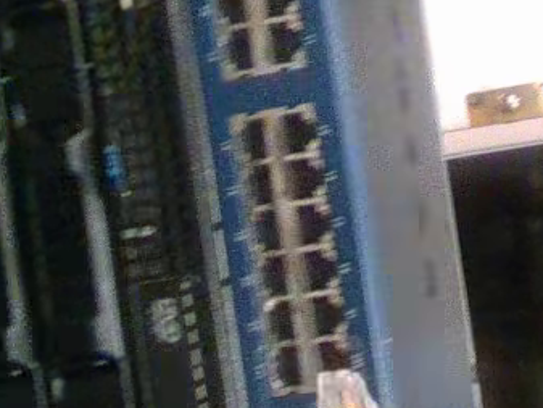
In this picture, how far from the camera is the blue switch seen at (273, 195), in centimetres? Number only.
30.3
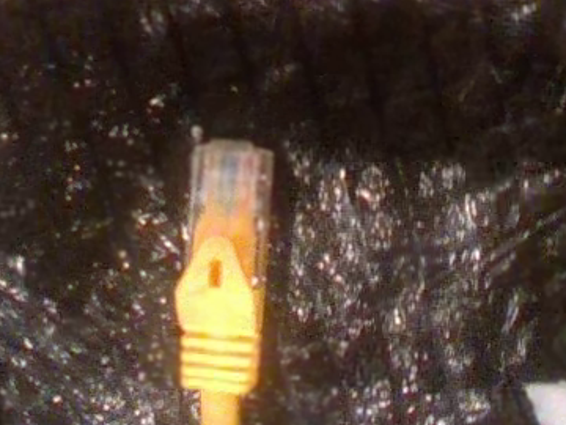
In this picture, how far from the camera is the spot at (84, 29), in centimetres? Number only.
13.6
